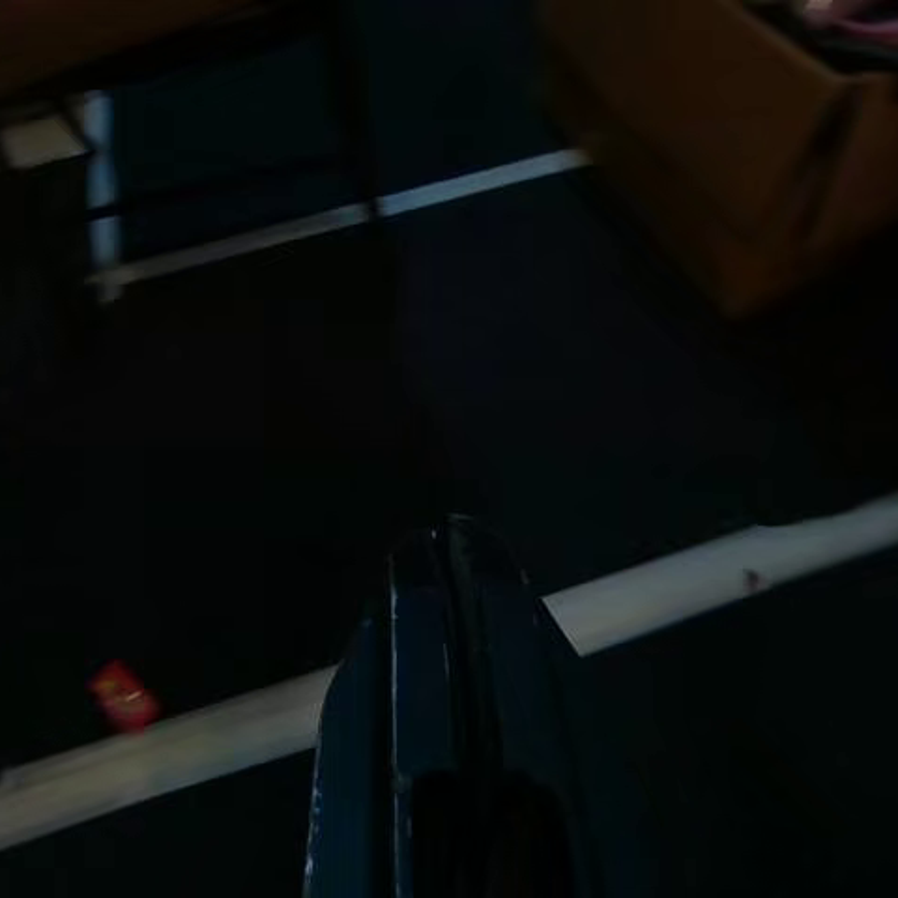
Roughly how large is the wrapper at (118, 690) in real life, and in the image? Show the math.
Actual size ≈ 7.3 cm
Edge pixels: (103, 667), (143, 726)
Size in pixels = √((143 - 103)² + (726 - 667)²) = 71 px
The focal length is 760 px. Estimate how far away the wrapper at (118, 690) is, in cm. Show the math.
Depth = focal length × actual size / size in pixels = 760 × 7.3 / 71 = 78.1 cm
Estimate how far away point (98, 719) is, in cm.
74.1
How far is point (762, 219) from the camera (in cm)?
73.7
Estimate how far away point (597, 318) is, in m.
0.891
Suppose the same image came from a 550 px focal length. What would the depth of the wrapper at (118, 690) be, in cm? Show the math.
Depth = focal length × actual size / size in pixels = 550 × 7.3 / 71 = 56.5 cm
